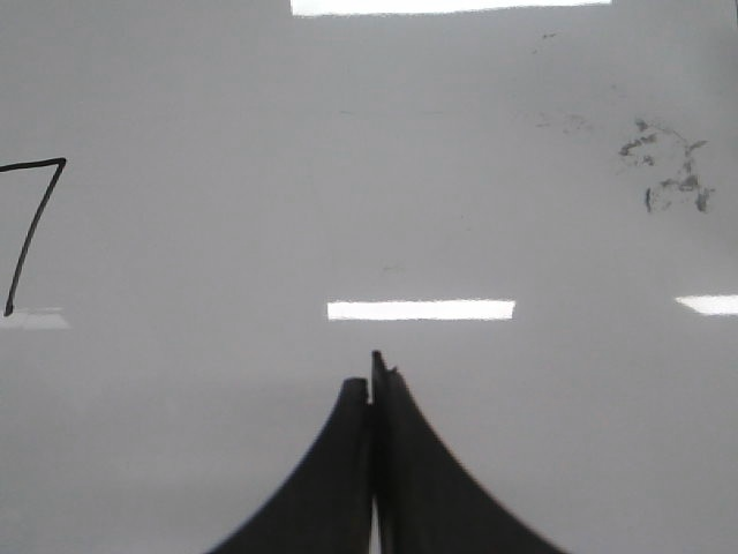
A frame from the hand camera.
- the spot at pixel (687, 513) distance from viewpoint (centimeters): 29.9
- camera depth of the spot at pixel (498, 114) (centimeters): 34.2
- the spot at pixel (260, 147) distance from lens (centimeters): 34.4
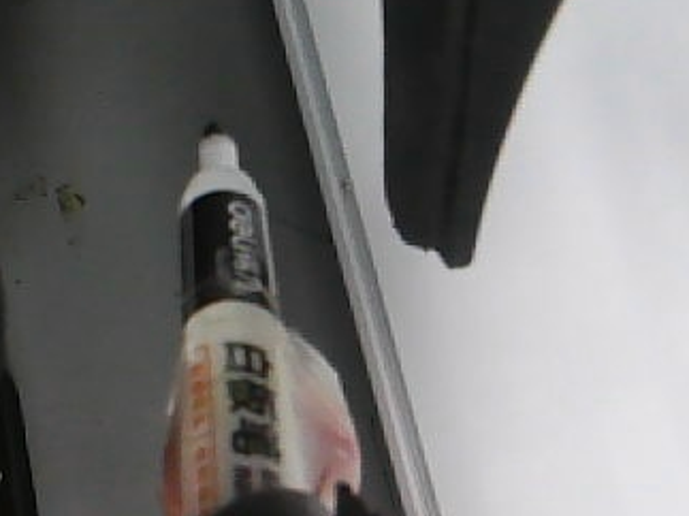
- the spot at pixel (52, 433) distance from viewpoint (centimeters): 94.9
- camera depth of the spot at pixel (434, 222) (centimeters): 15.8
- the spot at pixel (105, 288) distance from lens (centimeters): 99.2
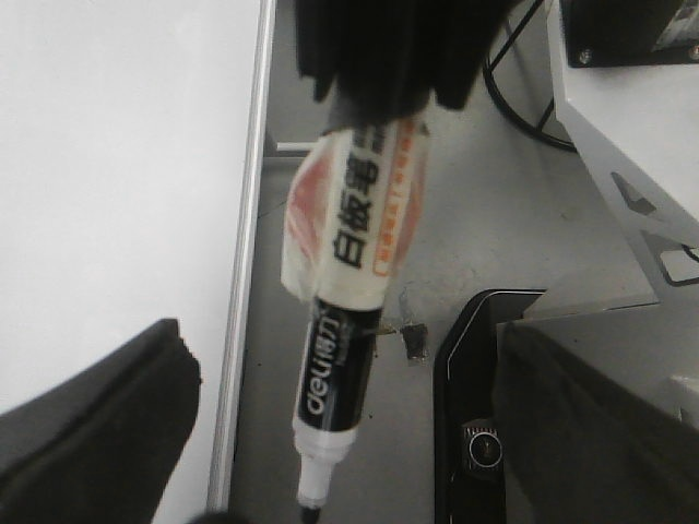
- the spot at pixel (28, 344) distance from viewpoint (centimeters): 26.4
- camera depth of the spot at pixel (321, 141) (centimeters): 10.0
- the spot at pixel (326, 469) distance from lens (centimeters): 11.2
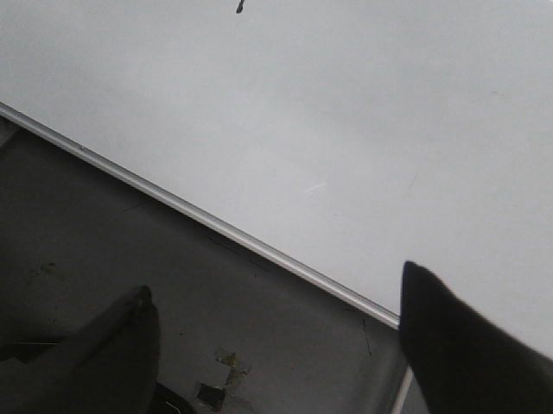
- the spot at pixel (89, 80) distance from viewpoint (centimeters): 45.8
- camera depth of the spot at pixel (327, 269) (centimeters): 44.8
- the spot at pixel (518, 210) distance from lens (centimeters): 35.0
